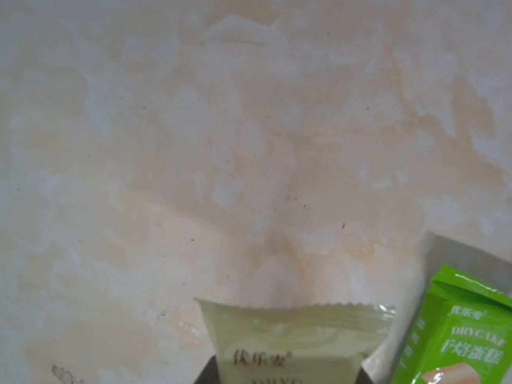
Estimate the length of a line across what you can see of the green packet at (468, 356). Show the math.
Physical size: about 4.8 cm
Edges: (410, 332), (506, 373)
Apparent size = sqrt((506 - 410)^2 + (373 - 332)^2) = 104 px
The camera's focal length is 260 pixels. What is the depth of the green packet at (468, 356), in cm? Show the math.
Depth = focal length * physical size / apparent size = 260 * 4.8 / 104 = 12.0 cm
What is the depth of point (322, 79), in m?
0.112
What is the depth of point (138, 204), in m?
0.129
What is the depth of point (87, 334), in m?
0.147
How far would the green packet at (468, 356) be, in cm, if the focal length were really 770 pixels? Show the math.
Depth = focal length * physical size / apparent size = 770 * 4.8 / 104 = 35.5 cm
